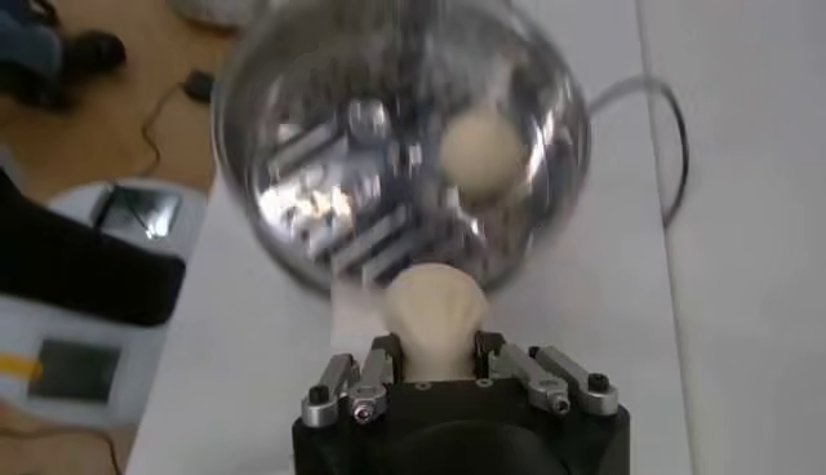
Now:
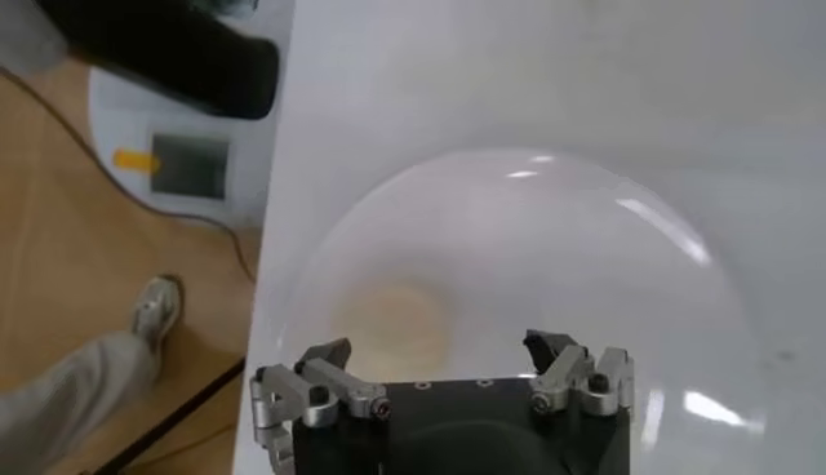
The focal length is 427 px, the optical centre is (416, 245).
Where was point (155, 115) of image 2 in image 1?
[50, 321]
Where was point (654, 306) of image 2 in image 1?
out of view
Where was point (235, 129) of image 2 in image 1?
[129, 336]
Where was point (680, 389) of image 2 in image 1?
out of view
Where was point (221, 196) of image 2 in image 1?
[104, 400]
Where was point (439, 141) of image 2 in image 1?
[257, 445]
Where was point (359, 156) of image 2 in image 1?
[195, 458]
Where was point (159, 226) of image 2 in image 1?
[30, 417]
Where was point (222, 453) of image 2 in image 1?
out of view
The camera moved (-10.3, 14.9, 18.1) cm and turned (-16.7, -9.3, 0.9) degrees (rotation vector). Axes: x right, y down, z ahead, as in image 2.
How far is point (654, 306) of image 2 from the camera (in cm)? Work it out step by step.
Match in image 1: out of view, so can't triangulate
Depth ≈ 29.2 cm
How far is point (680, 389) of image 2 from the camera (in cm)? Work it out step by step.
Match in image 1: out of view, so can't triangulate
Depth ≈ 28.6 cm
